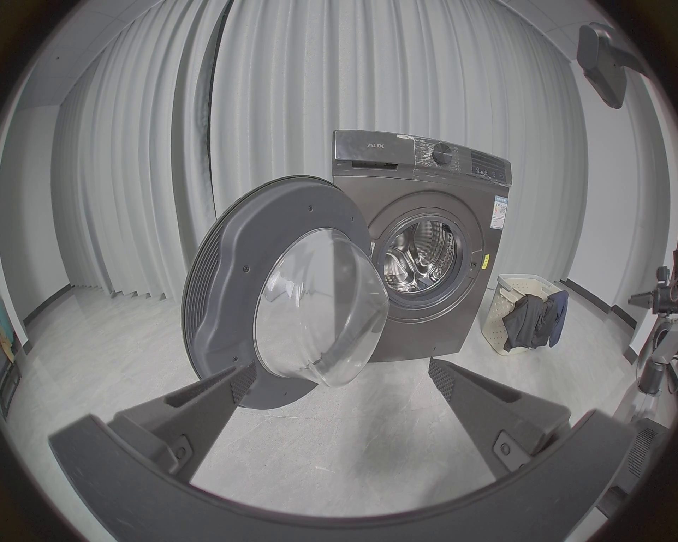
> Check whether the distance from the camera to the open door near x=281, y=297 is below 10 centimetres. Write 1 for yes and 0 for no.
0
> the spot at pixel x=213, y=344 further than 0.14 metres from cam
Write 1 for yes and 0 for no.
1
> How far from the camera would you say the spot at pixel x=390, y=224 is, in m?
0.508 metres
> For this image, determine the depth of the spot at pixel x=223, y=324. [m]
0.192 metres
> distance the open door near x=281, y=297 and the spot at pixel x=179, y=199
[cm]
109.4 centimetres
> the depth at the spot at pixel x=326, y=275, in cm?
26.5 centimetres
